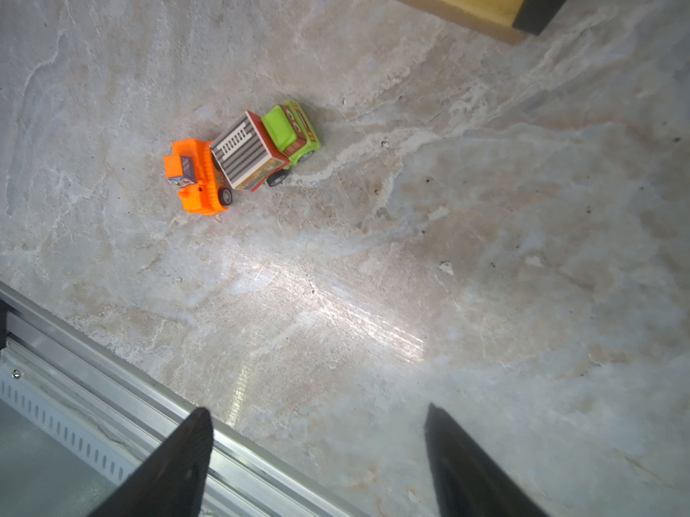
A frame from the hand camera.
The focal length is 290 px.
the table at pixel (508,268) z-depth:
0.166 m
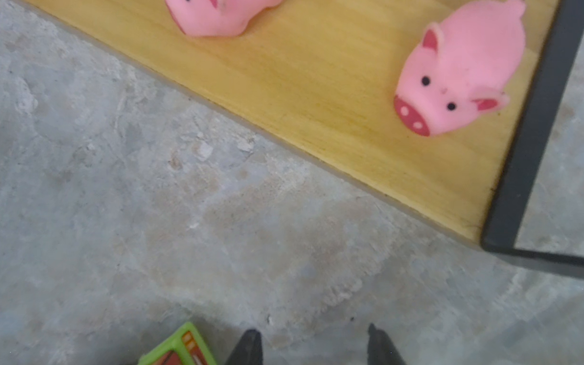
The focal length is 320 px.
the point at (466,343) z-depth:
0.123 m
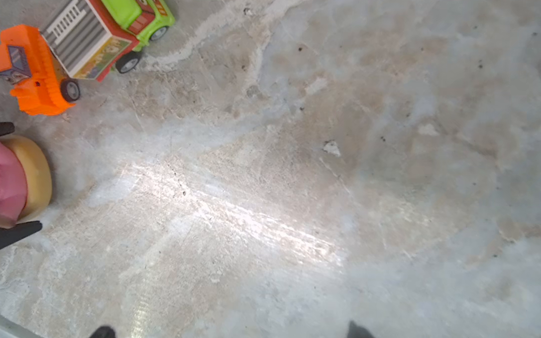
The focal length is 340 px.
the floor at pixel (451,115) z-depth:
0.160 m
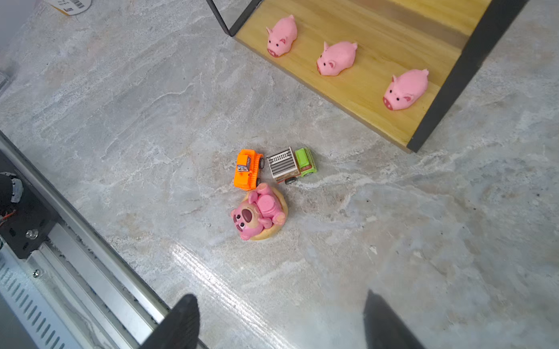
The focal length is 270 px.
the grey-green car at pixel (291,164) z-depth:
0.290 m
